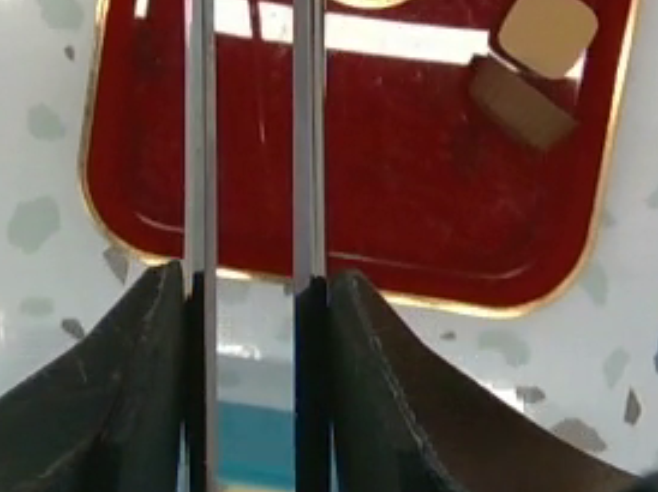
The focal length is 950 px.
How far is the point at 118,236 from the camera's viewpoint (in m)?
0.302

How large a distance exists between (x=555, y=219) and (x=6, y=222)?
0.187 meters

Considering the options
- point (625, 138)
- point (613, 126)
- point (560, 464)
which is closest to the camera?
point (560, 464)

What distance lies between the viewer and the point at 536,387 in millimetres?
338

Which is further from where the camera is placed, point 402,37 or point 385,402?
point 402,37

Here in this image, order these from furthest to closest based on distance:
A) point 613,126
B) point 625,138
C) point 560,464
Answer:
point 625,138
point 613,126
point 560,464

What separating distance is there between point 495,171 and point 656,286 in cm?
7.0

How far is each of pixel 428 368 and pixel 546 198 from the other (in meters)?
0.230

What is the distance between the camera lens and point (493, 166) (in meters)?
0.321

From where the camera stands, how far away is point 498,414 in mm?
90

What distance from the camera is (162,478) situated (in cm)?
10.3

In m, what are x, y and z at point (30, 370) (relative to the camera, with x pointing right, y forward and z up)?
(-0.106, 0.330, -0.044)

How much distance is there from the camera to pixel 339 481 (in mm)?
121

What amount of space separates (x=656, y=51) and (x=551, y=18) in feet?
0.139

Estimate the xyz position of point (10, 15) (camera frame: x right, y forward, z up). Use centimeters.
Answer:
(-10.8, 30.9, 7.8)

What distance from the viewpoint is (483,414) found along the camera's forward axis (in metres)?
0.090

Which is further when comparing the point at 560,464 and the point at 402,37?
the point at 402,37

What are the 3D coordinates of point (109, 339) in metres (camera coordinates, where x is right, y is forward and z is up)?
(-0.026, 0.110, -0.011)

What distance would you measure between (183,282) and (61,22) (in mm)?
204

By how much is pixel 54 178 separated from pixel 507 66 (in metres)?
0.158

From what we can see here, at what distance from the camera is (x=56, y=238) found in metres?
0.322

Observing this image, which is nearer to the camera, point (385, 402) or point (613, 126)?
point (385, 402)

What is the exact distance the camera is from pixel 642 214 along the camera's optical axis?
32.9cm
